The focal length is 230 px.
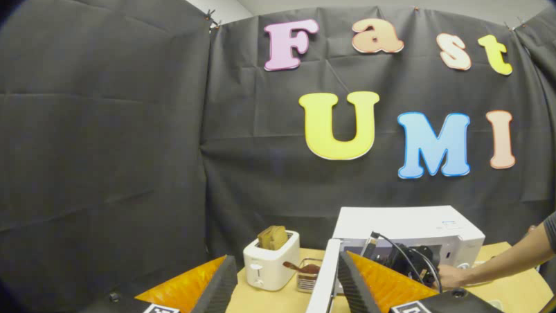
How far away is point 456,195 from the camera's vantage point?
748 mm

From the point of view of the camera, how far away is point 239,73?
3.356 ft

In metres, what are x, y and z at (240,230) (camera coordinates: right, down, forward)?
(-0.190, 0.419, 1.042)

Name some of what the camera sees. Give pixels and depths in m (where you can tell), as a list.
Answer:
- white microwave oven [408, 230]: 0.494 m
- white toaster [271, 260]: 0.583 m
- small wire basket [306, 279]

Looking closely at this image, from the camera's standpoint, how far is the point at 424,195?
802mm

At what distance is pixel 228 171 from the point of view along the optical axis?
103.4 centimetres

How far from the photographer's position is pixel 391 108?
2.768 ft

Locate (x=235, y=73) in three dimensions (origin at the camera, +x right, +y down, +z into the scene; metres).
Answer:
(-0.219, -0.473, 1.029)

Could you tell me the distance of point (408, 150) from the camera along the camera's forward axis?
819 mm

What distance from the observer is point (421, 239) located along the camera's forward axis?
0.442 meters

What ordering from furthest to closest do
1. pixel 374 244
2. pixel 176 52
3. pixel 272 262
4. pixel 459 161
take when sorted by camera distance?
pixel 176 52 → pixel 459 161 → pixel 272 262 → pixel 374 244

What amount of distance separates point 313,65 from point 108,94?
2.887 ft

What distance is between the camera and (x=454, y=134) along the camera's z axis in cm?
74.4

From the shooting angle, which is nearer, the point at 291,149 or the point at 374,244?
the point at 374,244

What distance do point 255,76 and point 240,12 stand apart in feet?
6.335

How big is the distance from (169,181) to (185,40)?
78.2 cm

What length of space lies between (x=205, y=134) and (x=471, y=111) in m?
1.297

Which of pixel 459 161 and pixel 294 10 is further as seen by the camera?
pixel 294 10
